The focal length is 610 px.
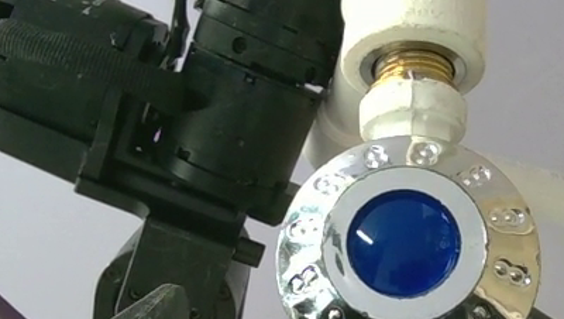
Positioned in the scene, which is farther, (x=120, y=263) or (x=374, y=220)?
(x=120, y=263)

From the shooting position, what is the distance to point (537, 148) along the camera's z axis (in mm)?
606

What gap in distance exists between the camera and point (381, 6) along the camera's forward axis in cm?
14.4

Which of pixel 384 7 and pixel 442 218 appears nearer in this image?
pixel 442 218

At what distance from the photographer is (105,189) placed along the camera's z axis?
23.7 cm

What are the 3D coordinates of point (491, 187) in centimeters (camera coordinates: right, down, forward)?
(3.6, 0.5, 10.2)

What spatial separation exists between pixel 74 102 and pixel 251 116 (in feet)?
0.211

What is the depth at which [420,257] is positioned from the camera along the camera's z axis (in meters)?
0.101

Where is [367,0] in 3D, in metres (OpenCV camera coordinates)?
(0.020, -0.037, 0.147)

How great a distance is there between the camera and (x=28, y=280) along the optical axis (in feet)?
1.979

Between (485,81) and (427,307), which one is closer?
(427,307)

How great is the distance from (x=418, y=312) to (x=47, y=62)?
18.0cm

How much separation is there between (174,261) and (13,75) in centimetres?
8.8

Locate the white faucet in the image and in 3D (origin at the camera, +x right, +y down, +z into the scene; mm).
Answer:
(406,246), at (21, 15, 102)

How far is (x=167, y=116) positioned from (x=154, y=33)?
3.2 centimetres

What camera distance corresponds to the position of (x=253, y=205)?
0.244 metres

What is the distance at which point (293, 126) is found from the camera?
24.4 cm

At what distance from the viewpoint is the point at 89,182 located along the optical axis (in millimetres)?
235
